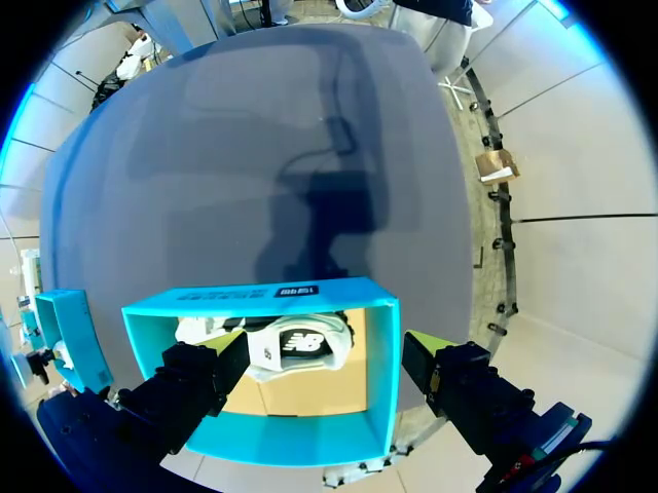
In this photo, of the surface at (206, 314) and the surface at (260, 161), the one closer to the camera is the surface at (206, 314).
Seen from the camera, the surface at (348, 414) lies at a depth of 361 mm.
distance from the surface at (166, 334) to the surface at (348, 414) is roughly 391 mm
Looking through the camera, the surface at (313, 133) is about 343 mm away.
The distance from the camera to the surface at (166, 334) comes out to 290 mm.
